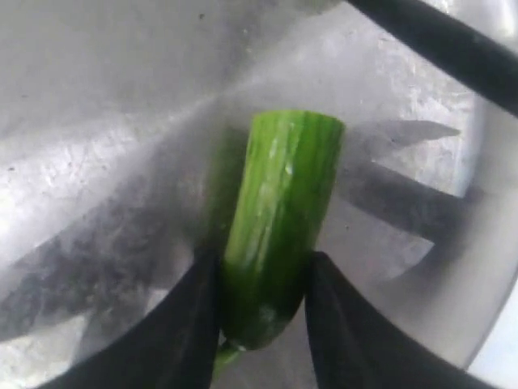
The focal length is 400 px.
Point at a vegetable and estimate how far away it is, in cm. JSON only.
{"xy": [279, 227], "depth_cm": 9.9}
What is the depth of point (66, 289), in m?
0.11
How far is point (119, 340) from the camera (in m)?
0.07
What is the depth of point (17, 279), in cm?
10.6
